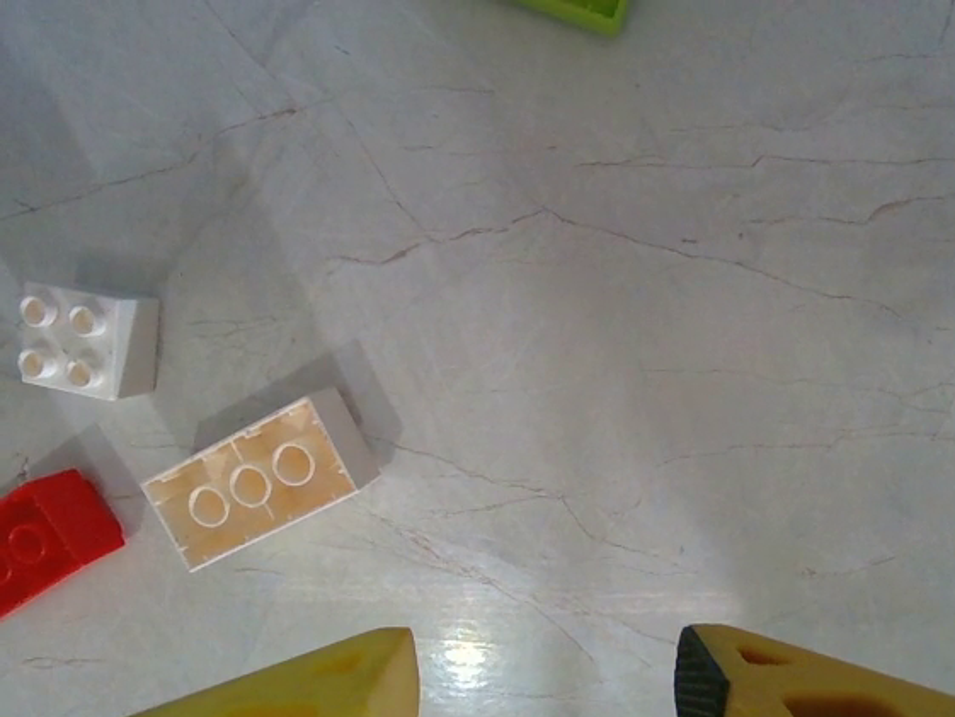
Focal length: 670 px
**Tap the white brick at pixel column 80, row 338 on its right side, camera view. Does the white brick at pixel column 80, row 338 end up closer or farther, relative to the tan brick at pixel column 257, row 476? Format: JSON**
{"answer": "farther"}

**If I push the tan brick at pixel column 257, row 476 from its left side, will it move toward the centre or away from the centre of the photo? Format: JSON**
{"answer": "toward the centre"}

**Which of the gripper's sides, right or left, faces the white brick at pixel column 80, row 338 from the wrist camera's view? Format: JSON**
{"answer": "left"}

